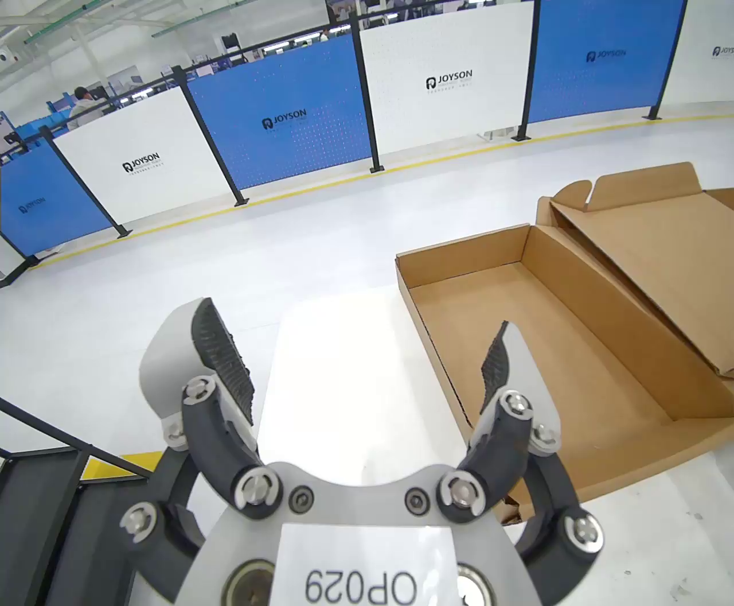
| closer: pixel (206, 132) or pixel (197, 277) | pixel (197, 277) |
| estimated depth of pixel (285, 454) (m) | 0.29 |
| pixel (604, 102) range from camera (m) | 2.28 |
| line length pixel (206, 132) to pixel (554, 123) (m) | 3.20 |
| range to pixel (554, 123) (m) | 2.45 |
| pixel (175, 238) depth estimate (m) | 2.35 |
| Euclidean pixel (604, 102)–pixel (285, 454) (m) | 3.72 |
| measured depth of pixel (358, 203) (m) | 2.18 |
